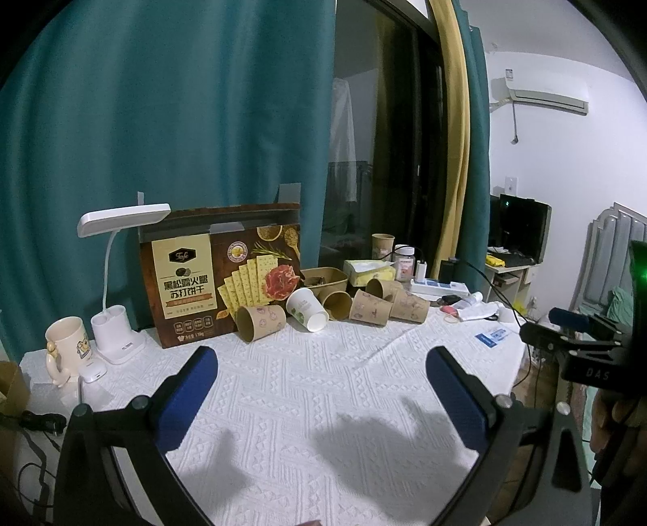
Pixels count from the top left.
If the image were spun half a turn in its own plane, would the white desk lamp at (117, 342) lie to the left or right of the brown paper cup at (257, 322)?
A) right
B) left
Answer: A)
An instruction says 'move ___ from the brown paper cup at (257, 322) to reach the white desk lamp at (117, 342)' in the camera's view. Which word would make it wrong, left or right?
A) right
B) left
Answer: A)
